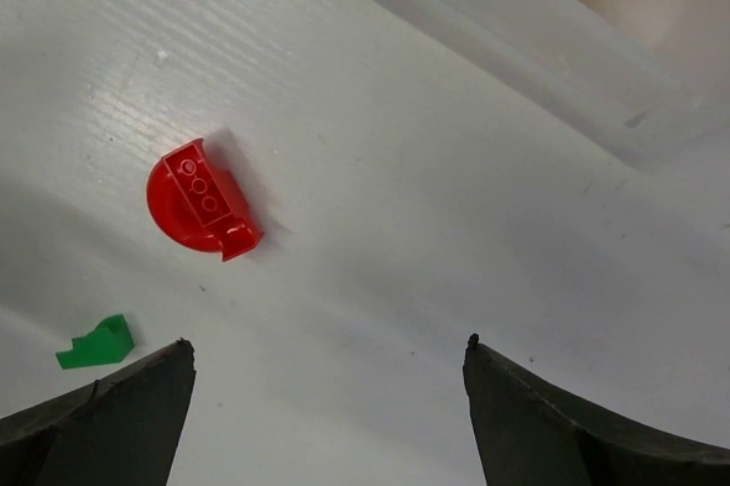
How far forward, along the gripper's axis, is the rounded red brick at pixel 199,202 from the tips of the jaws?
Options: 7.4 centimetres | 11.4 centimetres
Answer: 7.4 centimetres
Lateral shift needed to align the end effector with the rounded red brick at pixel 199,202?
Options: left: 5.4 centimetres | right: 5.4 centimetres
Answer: left: 5.4 centimetres
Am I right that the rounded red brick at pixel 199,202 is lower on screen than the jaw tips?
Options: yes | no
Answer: no
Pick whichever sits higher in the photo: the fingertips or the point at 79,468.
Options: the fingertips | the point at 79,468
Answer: the fingertips
